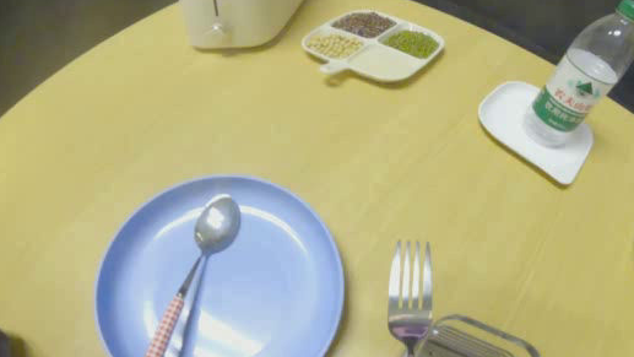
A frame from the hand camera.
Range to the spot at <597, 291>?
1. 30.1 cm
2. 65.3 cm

1.

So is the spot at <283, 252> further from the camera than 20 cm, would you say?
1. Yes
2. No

1.

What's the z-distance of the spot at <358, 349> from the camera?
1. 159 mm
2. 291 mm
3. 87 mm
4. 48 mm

2.

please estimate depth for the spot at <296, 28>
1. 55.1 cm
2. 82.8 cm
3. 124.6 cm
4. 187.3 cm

1.

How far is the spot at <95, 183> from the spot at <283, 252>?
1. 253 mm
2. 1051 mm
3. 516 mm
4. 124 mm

1.

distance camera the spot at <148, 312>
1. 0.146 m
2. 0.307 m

2.

